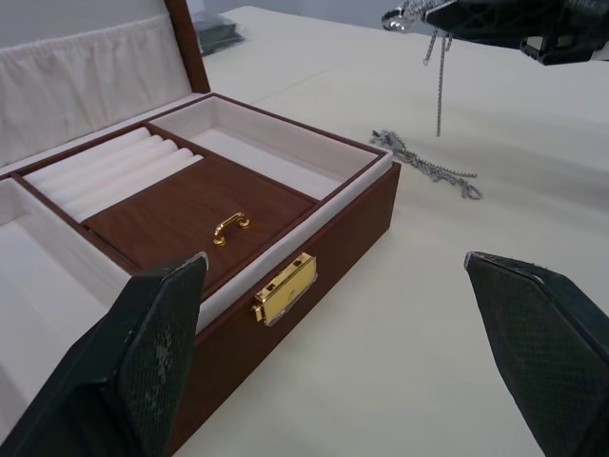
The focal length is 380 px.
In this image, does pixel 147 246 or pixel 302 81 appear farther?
pixel 302 81

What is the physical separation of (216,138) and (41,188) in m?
0.13

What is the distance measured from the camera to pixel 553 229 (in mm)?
252

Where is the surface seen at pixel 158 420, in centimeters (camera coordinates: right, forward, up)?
(-2.7, 6.7, -3.5)

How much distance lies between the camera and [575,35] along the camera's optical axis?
217mm

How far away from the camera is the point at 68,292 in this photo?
0.16 metres

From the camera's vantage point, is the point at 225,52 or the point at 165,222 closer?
the point at 165,222

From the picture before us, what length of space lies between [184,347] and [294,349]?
0.11 metres

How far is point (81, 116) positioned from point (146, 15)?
0.09 m

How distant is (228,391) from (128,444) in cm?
11.1

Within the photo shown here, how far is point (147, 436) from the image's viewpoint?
63 mm

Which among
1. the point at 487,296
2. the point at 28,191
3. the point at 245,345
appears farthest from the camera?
the point at 28,191

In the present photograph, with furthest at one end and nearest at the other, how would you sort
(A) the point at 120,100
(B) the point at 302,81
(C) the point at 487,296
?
(B) the point at 302,81
(A) the point at 120,100
(C) the point at 487,296

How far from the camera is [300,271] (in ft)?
0.53

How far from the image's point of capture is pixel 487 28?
22.1 centimetres

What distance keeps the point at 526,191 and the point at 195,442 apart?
279 mm

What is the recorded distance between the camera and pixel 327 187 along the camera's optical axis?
23.5cm

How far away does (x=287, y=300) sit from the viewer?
16.3 cm

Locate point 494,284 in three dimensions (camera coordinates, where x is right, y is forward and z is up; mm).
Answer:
(44, 87, -13)

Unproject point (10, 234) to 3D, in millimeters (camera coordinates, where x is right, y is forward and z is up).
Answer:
(-160, 199, -3)

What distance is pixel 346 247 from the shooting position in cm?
20.6

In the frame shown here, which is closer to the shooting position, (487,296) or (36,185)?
(487,296)

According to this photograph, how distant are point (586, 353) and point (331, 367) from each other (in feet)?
0.43
